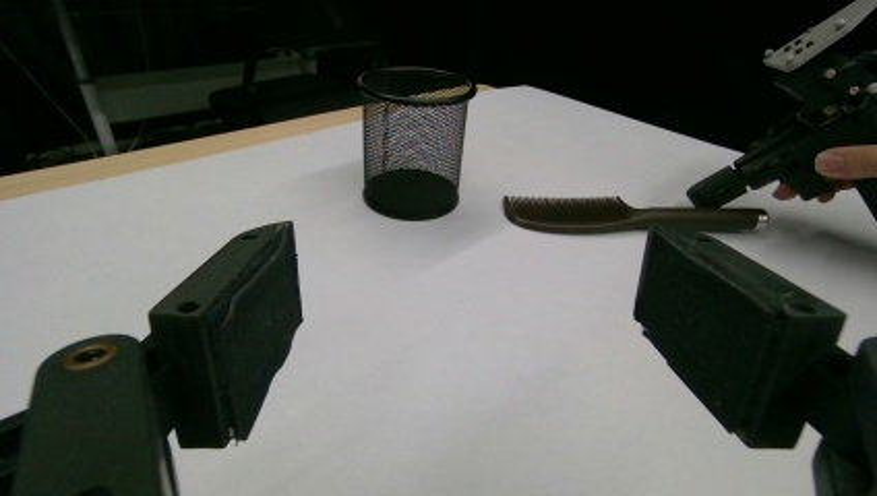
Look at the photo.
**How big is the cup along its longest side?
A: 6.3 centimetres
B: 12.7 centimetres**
B

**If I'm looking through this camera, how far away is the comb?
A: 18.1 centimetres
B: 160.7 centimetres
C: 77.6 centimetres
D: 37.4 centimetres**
D

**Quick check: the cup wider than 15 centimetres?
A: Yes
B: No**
B

